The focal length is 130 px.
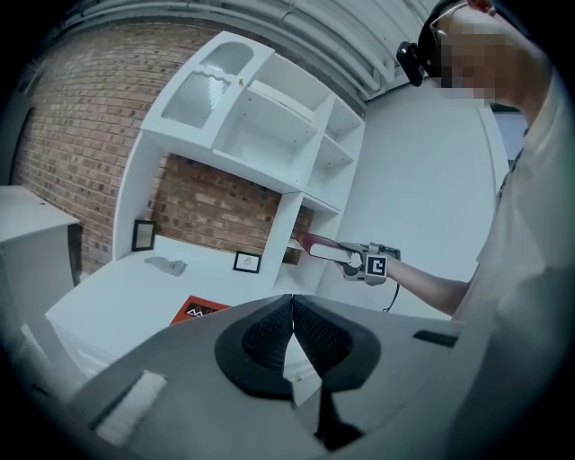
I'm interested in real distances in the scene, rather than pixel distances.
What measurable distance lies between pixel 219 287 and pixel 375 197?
1.086 m

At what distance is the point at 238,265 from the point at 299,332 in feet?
2.353

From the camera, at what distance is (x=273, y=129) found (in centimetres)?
67.0

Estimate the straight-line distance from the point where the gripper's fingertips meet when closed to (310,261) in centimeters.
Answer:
75.5

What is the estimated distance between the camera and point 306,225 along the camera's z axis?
101.8 centimetres

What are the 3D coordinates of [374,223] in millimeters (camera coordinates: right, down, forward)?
(570, -34, 838)

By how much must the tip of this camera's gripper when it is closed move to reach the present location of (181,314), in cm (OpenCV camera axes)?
(-29.3, 17.4, 15.9)

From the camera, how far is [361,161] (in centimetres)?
104.1

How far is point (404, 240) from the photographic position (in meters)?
0.649

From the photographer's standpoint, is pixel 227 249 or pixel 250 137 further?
pixel 227 249

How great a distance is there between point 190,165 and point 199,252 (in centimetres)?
47.7

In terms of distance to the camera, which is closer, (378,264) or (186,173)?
(378,264)

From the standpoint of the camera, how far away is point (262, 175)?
1.814ft

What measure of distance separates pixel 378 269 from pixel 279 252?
1.467ft

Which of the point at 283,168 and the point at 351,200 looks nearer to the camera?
the point at 283,168

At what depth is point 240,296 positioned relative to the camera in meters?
0.514

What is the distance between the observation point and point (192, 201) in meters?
0.661

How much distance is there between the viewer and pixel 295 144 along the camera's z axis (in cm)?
75.8

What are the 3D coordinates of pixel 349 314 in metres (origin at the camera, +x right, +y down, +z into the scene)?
(0.036, 0.053, 0.072)

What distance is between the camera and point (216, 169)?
0.683 m

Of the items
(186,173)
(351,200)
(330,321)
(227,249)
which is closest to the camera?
(330,321)

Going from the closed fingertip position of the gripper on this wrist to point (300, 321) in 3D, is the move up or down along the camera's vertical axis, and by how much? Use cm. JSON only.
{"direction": "down", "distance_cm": 1.9}

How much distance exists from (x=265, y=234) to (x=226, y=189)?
0.369m

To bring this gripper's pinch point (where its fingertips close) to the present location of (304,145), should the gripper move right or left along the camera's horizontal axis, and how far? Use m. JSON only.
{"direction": "right", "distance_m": 0.071}

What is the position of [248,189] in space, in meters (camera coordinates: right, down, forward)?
(-0.251, -0.237, 0.787)

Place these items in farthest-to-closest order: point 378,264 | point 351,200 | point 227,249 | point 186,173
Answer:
point 351,200, point 227,249, point 186,173, point 378,264

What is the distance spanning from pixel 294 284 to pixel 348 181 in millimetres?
685
